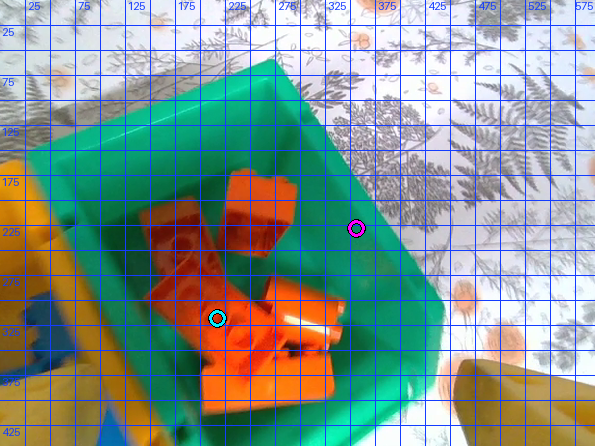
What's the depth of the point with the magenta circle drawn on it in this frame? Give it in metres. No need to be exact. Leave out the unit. 0.19
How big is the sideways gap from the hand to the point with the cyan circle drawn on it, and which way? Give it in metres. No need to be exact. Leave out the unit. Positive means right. -0.03
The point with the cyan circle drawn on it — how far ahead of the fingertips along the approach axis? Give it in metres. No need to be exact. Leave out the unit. 0.09
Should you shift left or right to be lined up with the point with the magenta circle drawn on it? right
